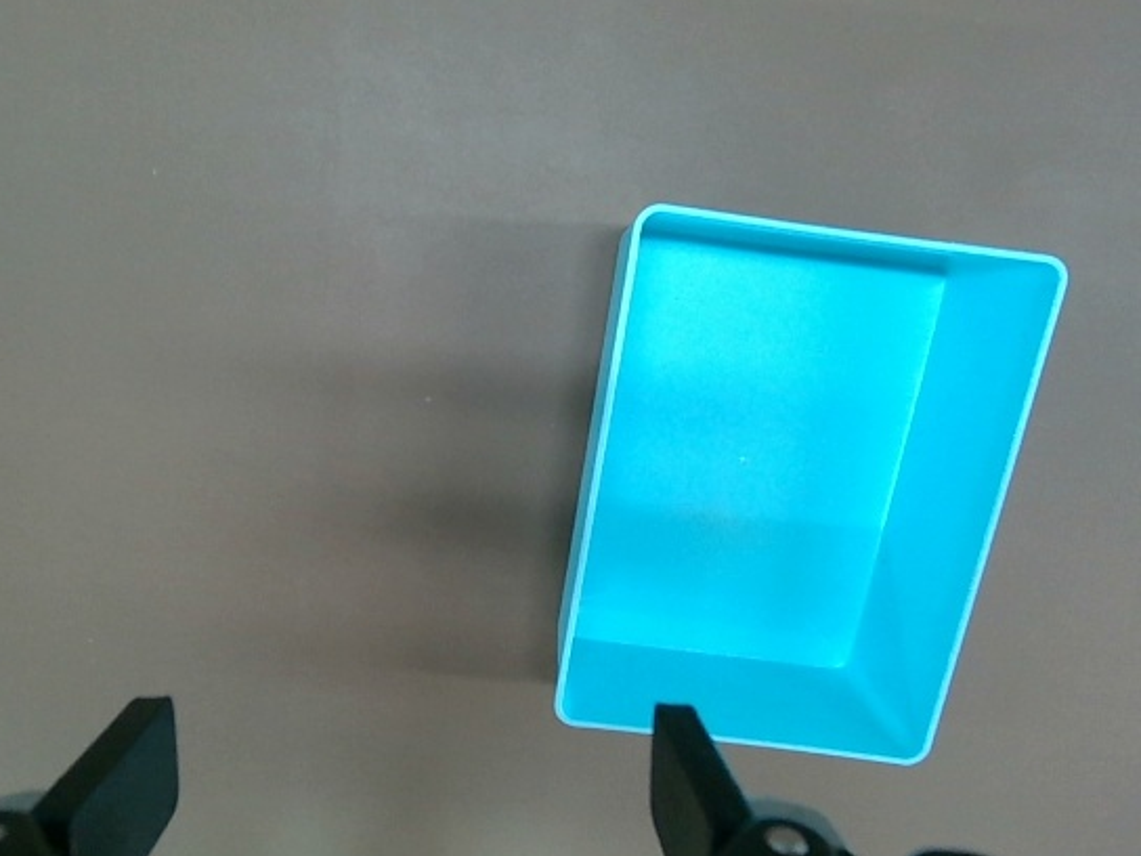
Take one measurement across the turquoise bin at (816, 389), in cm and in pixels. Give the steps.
Actual span ~ 24.3 cm
Edge pixels: (588, 456), (996, 518)
Apparent span = sqrt((996 - 588)**2 + (518 - 456)**2) = 413 px
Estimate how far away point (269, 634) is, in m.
0.610
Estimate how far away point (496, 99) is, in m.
0.517
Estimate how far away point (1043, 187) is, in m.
0.522
